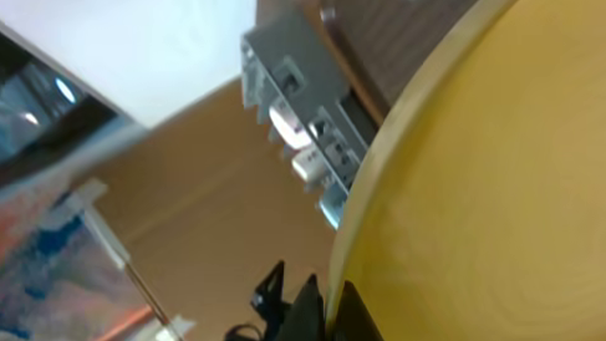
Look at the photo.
**How far is the spot at pixel (235, 10) from me, looking through this camera? (Unit: mm) Return JSON.**
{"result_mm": 794}

**which of the spot at pixel (315, 116) and the spot at pixel (101, 290) does the camera see from farther away
Return JSON.**
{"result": "spot at pixel (101, 290)"}

**Work out how far the spot at pixel (154, 184) is from the camera's viewpoint. (Unit: mm) Return JSON.**
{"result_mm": 1167}

**Farther one, the spot at pixel (195, 220) or the spot at pixel (194, 39)? Return JSON.**
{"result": "spot at pixel (195, 220)"}

**Measure the straight-line distance from the spot at pixel (197, 220) to the spot at pixel (101, 290). (Unit: mm) Return JSON.**
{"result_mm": 314}

**dist the spot at pixel (194, 39) to the spot at pixel (235, 10)? (Unit: mm) Return JSON.**
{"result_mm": 100}

